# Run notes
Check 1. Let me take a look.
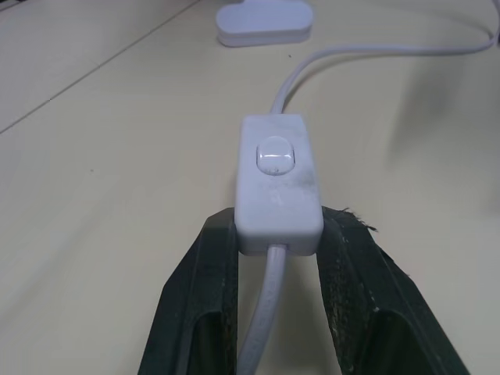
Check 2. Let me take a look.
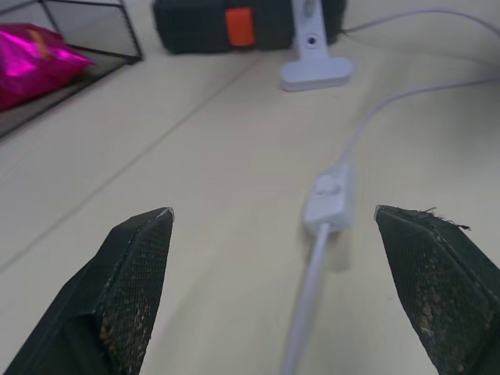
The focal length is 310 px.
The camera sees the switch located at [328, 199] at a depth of 19.5cm.
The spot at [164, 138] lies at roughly 30.4cm from the camera.
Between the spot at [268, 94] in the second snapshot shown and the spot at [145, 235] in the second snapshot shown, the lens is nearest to the spot at [145, 235] in the second snapshot shown.
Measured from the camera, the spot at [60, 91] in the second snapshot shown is 41.4cm away.
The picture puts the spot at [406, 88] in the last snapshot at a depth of 29.0cm.
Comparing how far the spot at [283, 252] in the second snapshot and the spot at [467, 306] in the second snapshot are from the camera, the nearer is the spot at [467, 306] in the second snapshot.
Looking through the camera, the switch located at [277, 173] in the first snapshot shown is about 9.1cm away.
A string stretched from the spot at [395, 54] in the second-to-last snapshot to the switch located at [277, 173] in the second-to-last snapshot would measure 17.6cm.
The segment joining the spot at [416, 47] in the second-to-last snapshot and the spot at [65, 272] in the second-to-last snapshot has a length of 25.2cm.
